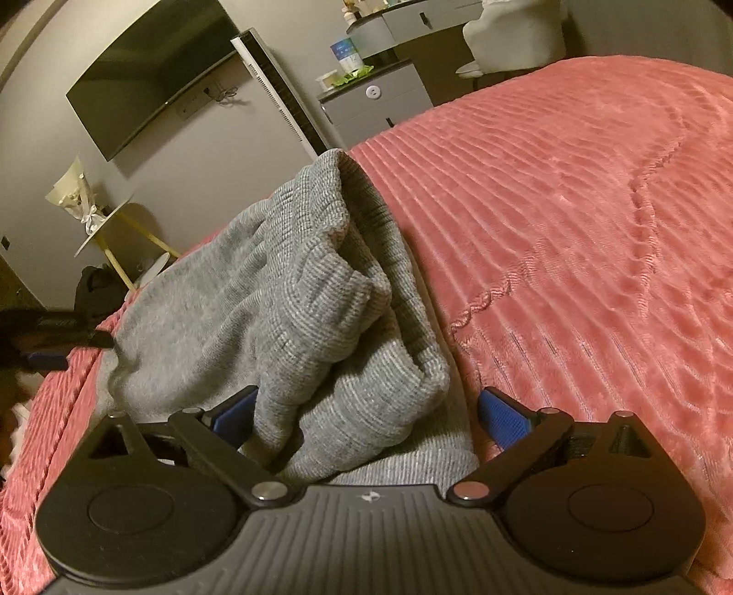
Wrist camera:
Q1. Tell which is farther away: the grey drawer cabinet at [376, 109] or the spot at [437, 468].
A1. That would be the grey drawer cabinet at [376, 109].

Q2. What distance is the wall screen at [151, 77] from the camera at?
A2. Its depth is about 114.0 cm.

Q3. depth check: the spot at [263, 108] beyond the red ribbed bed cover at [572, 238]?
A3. Yep

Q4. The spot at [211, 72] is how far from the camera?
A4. 128.2 cm, roughly.

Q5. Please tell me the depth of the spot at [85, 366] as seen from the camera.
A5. Estimated at 47.2 cm.

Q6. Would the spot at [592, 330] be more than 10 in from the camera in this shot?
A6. Nope

